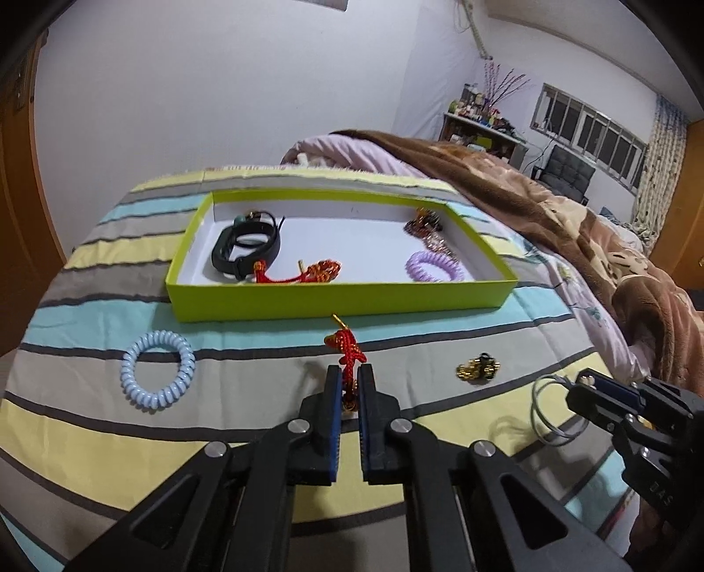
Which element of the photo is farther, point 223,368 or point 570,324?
point 570,324

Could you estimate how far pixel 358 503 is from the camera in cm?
10.4

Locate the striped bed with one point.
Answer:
[272,423]

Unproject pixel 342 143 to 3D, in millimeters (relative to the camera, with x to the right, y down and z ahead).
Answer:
(-14, -409, 613)

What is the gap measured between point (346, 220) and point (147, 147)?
1.112 metres

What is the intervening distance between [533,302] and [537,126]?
103.09 inches

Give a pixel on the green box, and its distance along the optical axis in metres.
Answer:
[342,302], 0.176 metres

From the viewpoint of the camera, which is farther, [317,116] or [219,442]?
[317,116]

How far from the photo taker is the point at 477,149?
1.828 metres

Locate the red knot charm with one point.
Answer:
(348, 352)

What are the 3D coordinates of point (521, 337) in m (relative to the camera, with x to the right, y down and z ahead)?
(0.156, 0.031, 0.206)

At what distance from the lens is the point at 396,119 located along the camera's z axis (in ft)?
5.179

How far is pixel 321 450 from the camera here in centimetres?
7.2

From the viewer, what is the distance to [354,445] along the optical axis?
0.127 m

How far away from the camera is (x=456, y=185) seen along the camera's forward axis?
0.619 metres

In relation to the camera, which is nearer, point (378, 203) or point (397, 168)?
point (378, 203)

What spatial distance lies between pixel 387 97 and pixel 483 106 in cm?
121.4

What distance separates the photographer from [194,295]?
5.76 inches

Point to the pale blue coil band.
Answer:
(158, 371)

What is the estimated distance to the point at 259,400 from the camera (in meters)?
0.136

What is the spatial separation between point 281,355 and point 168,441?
8.7 centimetres
